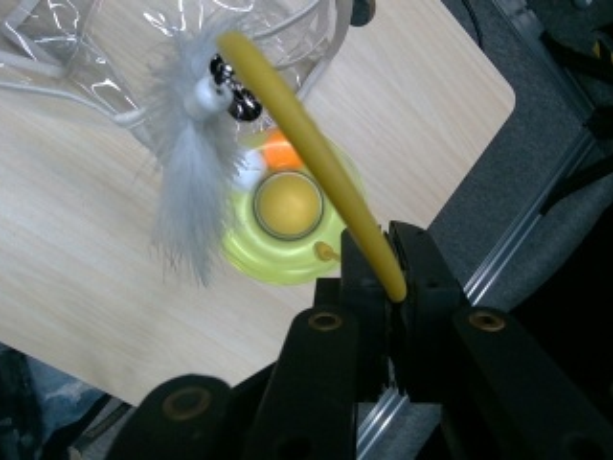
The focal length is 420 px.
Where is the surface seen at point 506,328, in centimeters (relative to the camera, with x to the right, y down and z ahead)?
(3.3, 1.6, 6.6)

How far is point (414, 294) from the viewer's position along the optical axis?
77 millimetres

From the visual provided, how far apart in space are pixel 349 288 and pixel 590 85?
64.46 inches

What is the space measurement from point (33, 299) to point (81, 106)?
19.9 cm

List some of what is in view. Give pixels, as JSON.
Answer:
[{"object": "disc", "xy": [290, 217]}, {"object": "curved yellow wand", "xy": [324, 163]}]

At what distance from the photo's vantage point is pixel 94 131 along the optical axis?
0.432m

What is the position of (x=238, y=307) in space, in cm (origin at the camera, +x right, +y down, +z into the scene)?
(-7.8, 9.1, 49.7)

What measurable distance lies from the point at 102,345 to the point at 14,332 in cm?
8.0

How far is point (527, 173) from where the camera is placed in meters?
1.311

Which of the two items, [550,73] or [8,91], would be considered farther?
[550,73]

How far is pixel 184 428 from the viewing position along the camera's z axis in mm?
53

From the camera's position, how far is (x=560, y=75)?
1.283 meters

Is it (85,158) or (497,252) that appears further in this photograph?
(497,252)

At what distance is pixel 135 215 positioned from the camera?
453 millimetres

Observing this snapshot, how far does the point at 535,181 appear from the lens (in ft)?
4.341

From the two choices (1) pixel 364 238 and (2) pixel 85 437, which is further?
(2) pixel 85 437

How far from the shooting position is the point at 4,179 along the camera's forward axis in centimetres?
42.1

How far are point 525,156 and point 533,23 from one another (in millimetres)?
411
